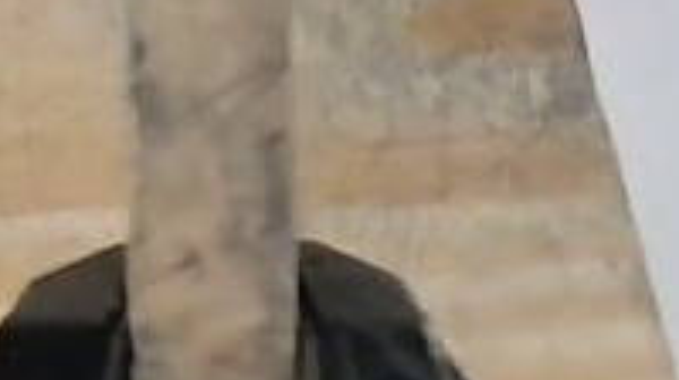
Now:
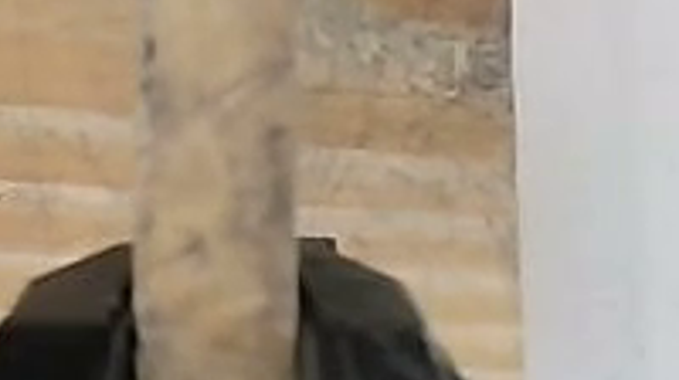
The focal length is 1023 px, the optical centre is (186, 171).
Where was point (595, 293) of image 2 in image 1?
out of view
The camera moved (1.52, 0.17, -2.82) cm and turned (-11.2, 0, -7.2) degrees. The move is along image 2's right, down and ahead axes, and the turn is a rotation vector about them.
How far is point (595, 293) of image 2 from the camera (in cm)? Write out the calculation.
In image 1: out of view, so can't triangulate
Estimated depth ~ 18.4 cm
